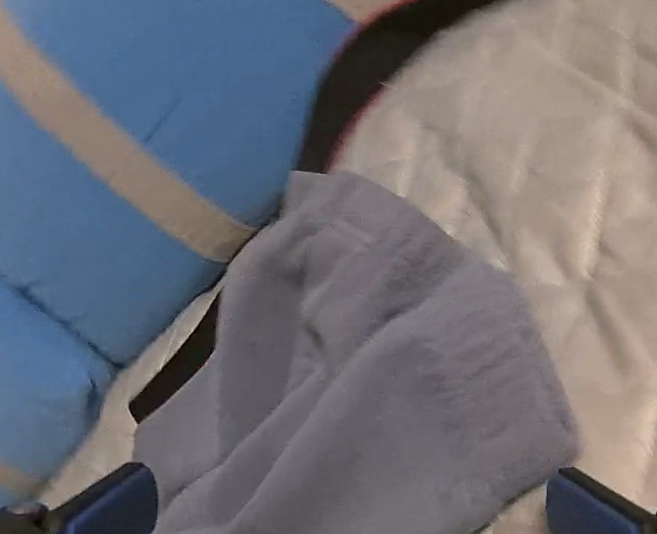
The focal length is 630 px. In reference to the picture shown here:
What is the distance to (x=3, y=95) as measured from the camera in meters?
0.47

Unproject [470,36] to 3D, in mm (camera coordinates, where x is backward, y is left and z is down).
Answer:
(-358, -85, -142)

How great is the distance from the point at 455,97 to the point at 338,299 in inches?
5.95

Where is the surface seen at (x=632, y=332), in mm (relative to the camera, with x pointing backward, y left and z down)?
(-180, -95, 19)

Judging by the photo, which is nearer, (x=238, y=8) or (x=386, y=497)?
(x=386, y=497)

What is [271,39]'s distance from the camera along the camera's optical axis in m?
0.43

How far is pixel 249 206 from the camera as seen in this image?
0.48 metres

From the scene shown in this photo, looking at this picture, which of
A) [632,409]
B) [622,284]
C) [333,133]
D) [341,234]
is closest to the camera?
[632,409]

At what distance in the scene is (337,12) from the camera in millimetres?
415

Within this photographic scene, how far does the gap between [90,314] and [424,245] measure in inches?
15.57

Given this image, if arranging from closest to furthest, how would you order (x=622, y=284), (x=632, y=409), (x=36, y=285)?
(x=632, y=409) < (x=622, y=284) < (x=36, y=285)

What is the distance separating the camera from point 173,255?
506 mm

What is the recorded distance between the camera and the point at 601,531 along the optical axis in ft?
0.33

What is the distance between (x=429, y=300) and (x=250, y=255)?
0.10m

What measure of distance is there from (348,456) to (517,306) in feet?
0.26

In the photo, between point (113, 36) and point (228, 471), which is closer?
point (228, 471)

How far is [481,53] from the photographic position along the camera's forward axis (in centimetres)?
33.9

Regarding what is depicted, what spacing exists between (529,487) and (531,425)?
0.060 feet

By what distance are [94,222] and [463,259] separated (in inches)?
14.45

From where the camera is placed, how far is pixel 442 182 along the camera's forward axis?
0.32 metres

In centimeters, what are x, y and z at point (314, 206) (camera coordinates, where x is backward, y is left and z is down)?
(-27.6, 0.6, -2.7)

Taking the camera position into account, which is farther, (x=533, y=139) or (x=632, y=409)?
(x=533, y=139)

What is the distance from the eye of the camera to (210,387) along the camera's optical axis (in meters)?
0.32
